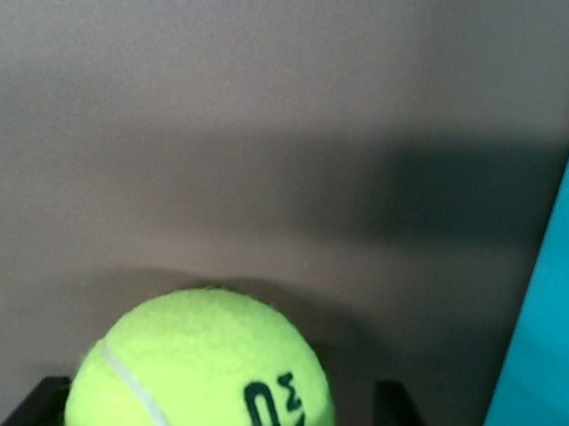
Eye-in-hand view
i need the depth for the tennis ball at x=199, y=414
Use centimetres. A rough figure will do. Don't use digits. Eleven centimetres
